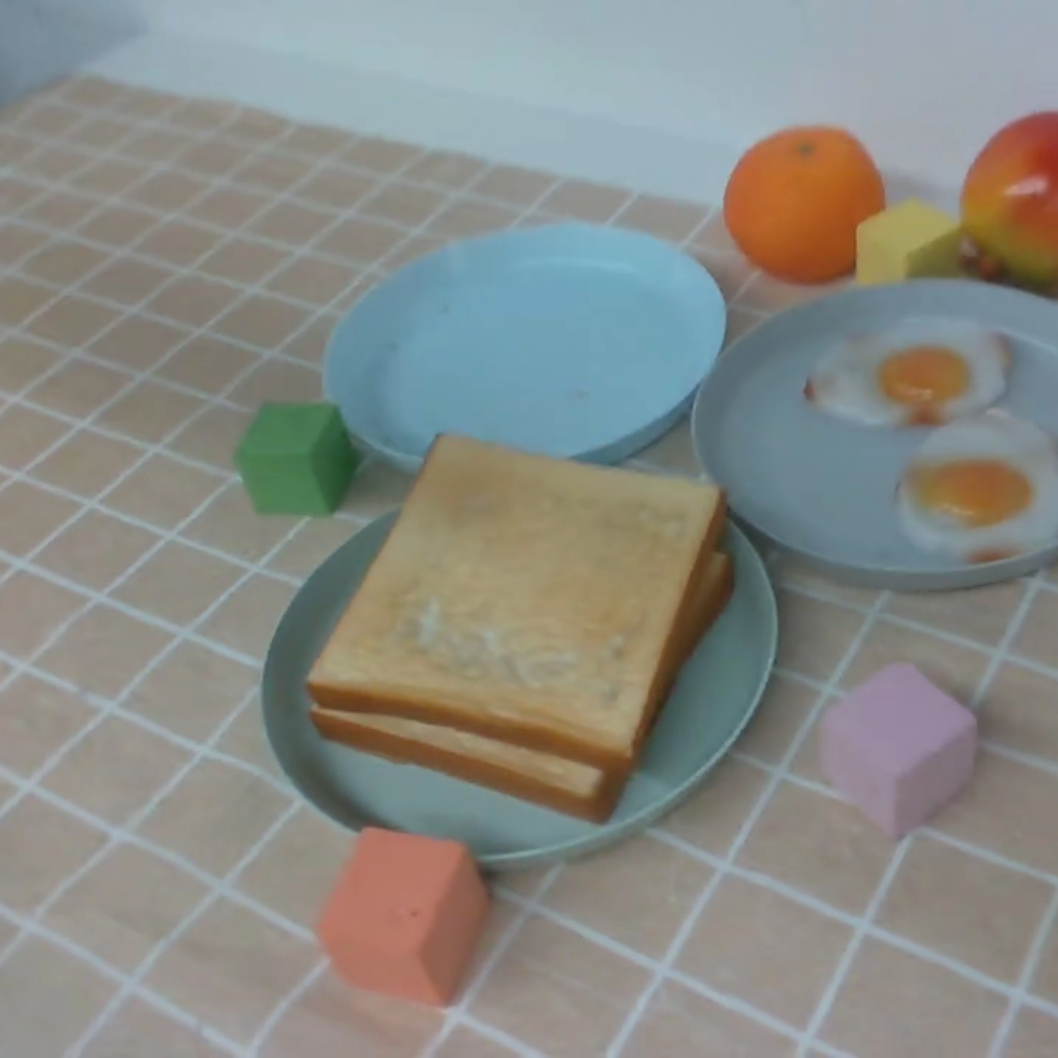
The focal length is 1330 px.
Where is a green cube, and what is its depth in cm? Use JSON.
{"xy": [293, 457], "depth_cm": 54.7}
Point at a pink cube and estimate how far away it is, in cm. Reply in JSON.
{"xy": [894, 729], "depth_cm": 41.5}
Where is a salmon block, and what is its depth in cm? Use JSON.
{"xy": [404, 908], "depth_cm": 38.9}
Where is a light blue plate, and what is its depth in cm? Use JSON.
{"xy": [535, 343], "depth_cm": 63.3}
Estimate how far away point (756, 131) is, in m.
0.730
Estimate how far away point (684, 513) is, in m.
0.472
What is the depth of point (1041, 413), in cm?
56.0
